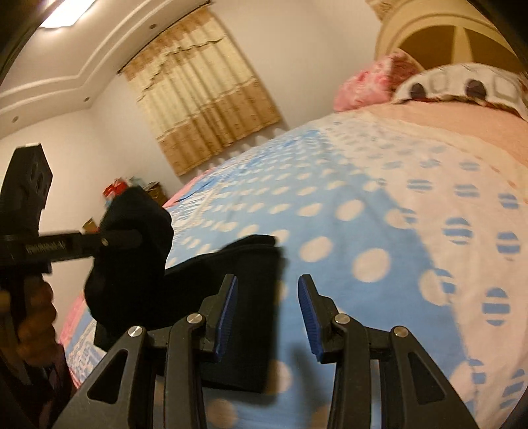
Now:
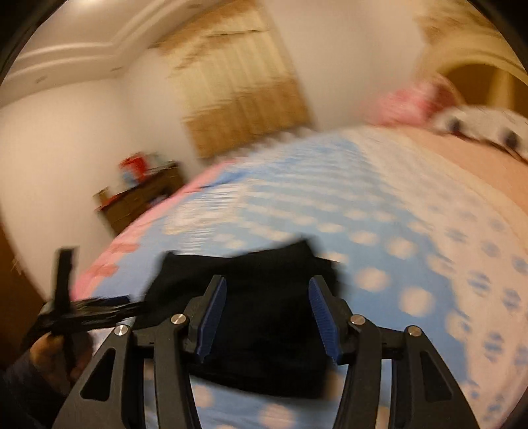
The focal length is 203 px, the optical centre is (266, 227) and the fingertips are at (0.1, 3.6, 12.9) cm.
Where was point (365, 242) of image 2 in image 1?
[314, 213]
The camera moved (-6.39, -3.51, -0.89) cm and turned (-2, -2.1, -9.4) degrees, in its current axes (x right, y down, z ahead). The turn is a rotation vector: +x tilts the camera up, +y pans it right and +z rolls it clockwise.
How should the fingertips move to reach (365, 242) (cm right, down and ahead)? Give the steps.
Match in image 1: (314, 213)
Lens distortion: too large to triangulate
Estimated depth ≈ 24.9 cm
Right of the camera ≈ 13.4 cm
Down from the camera ≈ 2.0 cm
Offset = (right, down, depth) - fingertips = (13.4, 2.0, 24.9) - (0.1, 3.6, 12.9) = (13.3, -1.6, 12.0) cm
Between the fingers? no
